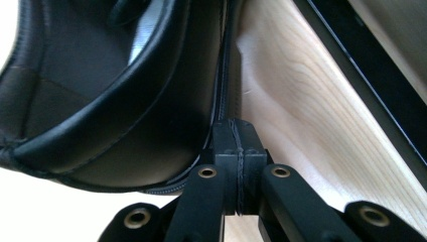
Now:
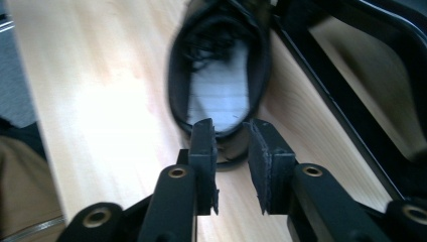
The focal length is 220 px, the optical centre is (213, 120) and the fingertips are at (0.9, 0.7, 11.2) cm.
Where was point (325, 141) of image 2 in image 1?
[348, 133]
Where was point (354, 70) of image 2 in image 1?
[388, 29]
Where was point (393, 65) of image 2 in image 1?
out of view
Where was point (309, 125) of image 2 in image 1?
[326, 112]
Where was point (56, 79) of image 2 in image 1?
out of view
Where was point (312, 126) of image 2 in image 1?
[330, 113]
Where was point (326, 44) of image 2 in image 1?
out of view
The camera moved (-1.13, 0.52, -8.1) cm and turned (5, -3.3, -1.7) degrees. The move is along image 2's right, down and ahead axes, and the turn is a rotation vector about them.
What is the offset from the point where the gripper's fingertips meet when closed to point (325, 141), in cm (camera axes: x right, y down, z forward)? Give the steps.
Match in image 1: (348, 133)
Lens distortion: small
With the camera's turn undone = (348, 133) rotated by (-5, 3.3, 1.7) degrees = (367, 158)
Disparity in x = 367 − 325 = 42 px
Pixels from centre = 367 − 213 = 154 px
Depth = (focal length × move right − pixels from centre × move ahead) ÷ disparity = (220 × (-1.13) − 154 × (-8.1)) ÷ 42 = (-248.6 − (-1247.4)) ÷ 42 = 998.8 ÷ 42 = 23.8 cm
Right of the camera ≈ 12.3 cm
Down from the camera ≈ 2.3 cm
From the fingertips = (right, down, depth) − fingertips = (12.3, 2.3, 23.8) − (0.9, 0.7, 11.2) = (11.4, 1.6, 12.6) cm
Is that point where the fingertips would close? no
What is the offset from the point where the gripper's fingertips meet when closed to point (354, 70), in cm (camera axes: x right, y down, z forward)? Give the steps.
Match in image 1: (388, 29)
Lens distortion: small
With the camera's turn undone = (388, 29) rotated by (-5, 3.3, 1.7) degrees = (406, 52)
Disparity in x = 406 − 354 = 52 px
Pixels from centre = 406 − 213 = 193 px
Depth = (focal length × move right − pixels from centre × move ahead) ÷ disparity = (220 × (-1.13) − 193 × (-8.1)) ÷ 52 = (-248.6 − (-1563.3)) ÷ 52 = 1314.7 ÷ 52 = 25.3 cm
Right of the camera ≈ 16.5 cm
Down from the camera ≈ -5.9 cm
From the fingertips = (right, down, depth) − fingertips = (16.5, -5.9, 25.3) − (0.9, 0.7, 11.2) = (15.6, -6.6, 14.1) cm
Is that point where the fingertips would close? no
